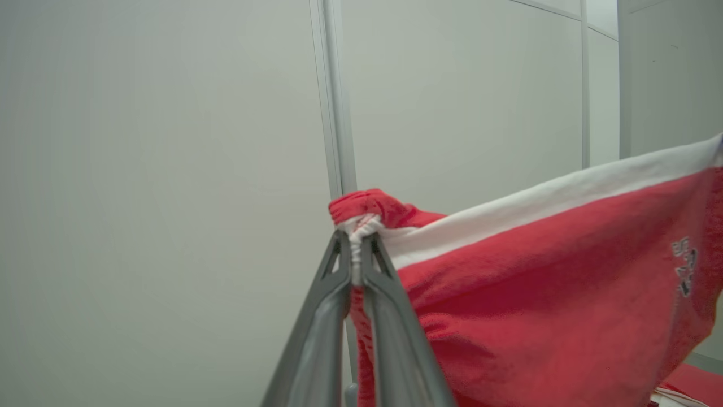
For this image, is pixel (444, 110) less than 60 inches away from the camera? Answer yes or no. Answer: Yes
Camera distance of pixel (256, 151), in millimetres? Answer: Around 537 millimetres
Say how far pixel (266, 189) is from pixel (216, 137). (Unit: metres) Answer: Around 0.128 metres
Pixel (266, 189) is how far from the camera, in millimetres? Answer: Around 553 millimetres
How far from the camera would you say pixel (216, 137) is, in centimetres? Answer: Around 50.2 centimetres
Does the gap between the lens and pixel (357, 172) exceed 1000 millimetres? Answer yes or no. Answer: No
